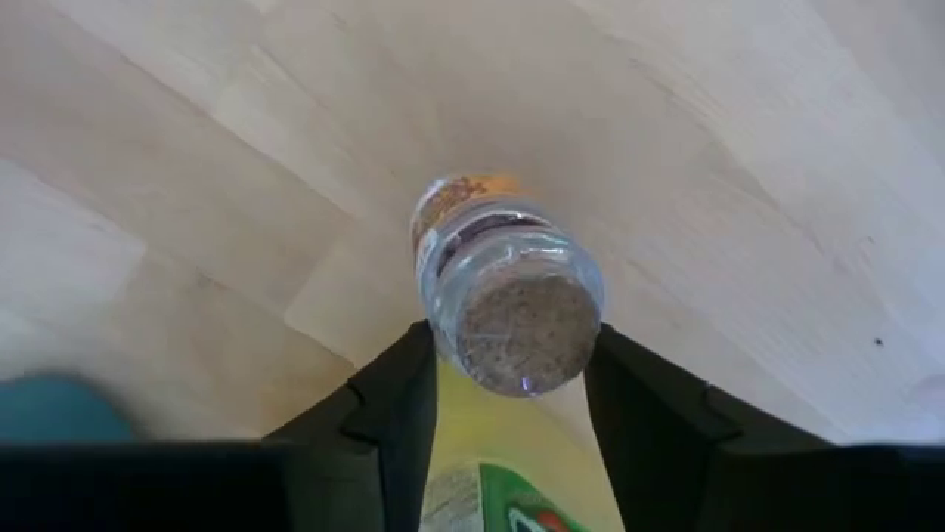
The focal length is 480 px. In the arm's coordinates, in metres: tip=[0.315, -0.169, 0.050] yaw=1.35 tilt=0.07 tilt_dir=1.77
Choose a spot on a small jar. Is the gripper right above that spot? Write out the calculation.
Small jar: at (510, 281)
Where the gripper would land: (516, 346)
Error right in the image ≈ -0.004 m
Error up in the image ≈ 0.021 m
Image right, in the arm's axes = (cos(yaw), sin(yaw)) = (cos(1.35), sin(1.35)) = (0.219, 0.976)
Image up, in the arm's axes = (-sin(yaw), cos(yaw)) = (-0.976, 0.219)
Move = error right * image right + error up * image up = -0.004 * (0.219, 0.976) + 0.021 * (-0.976, 0.219) = (-0.021, 0.001) m
Goal = tip + move = (0.315, -0.169) + (-0.021, 0.001) = (0.294, -0.168) m
Distance to move = sqrt((-0.021)^2 + 0.001^2) = 0.021 m
Lined up (within 0.02 m)? 0.021 >= 0.02, so no
